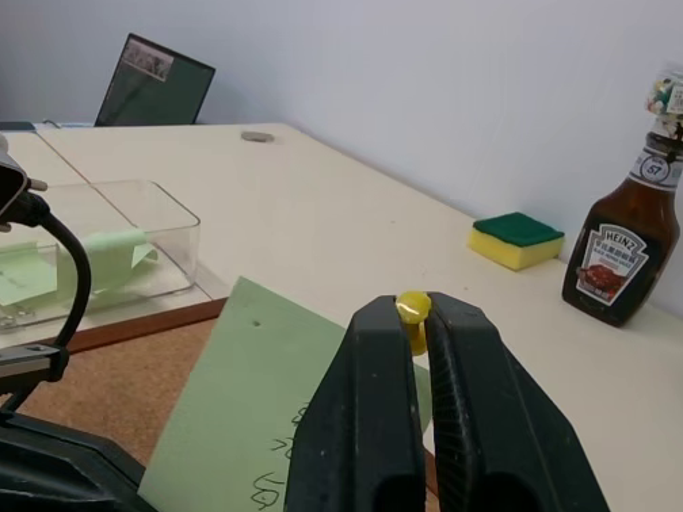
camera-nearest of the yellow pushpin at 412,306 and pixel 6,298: yellow pushpin at 412,306
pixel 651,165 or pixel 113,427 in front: pixel 113,427
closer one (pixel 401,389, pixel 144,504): pixel 401,389
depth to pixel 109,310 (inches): 14.5
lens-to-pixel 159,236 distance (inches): 15.0
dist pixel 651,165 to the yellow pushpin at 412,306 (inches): 17.3
